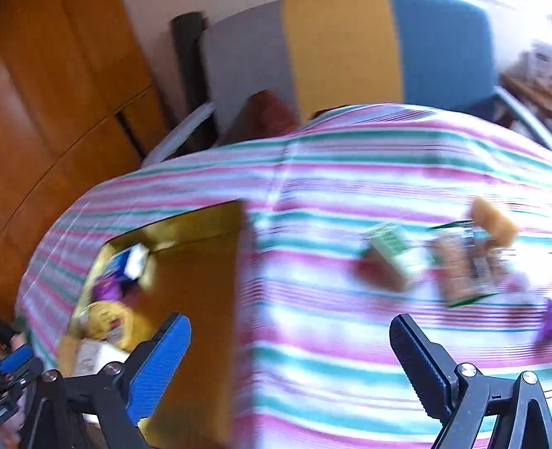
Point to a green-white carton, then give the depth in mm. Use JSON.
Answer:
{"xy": [395, 252], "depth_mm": 235}

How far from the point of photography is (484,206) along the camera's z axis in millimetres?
201

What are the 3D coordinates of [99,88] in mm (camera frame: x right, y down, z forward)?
(-873, -682, 892)

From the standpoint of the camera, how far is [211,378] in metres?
0.220

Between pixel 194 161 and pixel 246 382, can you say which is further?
pixel 194 161

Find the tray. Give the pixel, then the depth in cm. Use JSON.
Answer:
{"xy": [201, 283], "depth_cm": 31.0}

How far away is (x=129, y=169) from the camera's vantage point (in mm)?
1158

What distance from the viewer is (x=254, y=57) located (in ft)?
2.693

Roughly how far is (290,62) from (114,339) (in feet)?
3.104

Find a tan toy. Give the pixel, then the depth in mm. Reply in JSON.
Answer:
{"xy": [492, 219], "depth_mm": 196}

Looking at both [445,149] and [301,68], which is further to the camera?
[301,68]

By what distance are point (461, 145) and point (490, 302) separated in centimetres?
26.0

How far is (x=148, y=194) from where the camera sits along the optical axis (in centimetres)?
53.3

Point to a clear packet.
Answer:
[465, 267]

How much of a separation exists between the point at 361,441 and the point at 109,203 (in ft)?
2.433

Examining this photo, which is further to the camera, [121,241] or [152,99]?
[152,99]

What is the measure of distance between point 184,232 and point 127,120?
110.8 cm

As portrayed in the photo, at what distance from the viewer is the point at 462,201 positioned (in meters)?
0.289

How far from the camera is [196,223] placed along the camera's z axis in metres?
0.346

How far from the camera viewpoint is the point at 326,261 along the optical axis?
0.283 m

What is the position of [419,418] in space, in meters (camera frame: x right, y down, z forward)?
(0.121, 0.164, 0.142)
